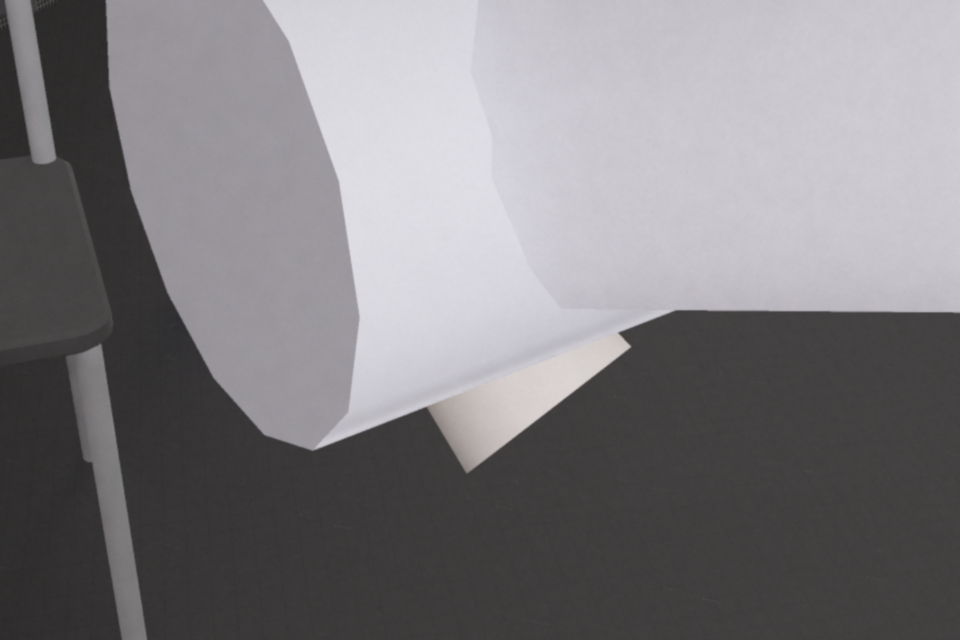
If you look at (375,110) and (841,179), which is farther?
(375,110)

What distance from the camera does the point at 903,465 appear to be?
6.742ft

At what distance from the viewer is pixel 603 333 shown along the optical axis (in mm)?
235

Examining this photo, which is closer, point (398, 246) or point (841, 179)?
point (841, 179)

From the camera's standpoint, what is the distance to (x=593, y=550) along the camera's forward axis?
190.1 centimetres

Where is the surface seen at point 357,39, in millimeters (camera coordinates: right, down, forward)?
(-15, -35, 183)

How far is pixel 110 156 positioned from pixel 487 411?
248.8 centimetres

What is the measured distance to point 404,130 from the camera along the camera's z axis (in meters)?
0.184

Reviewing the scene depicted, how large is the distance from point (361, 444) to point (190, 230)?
1865 mm

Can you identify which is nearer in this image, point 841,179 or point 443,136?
point 841,179

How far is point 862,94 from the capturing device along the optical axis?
5.97 inches

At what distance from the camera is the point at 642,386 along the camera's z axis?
2206 mm

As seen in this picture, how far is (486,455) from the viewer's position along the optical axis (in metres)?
0.458

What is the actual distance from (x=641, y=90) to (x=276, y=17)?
0.046m

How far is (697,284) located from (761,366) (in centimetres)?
210.7

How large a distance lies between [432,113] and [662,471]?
6.182 ft

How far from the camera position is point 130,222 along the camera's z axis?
102.47 inches

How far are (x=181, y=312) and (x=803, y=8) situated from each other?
0.127 meters

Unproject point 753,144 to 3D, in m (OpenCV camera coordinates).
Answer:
(0.030, -0.019, 0.162)

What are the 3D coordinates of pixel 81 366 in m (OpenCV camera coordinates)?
(-0.409, 0.048, 1.517)

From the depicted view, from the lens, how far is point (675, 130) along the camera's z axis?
16.9 cm
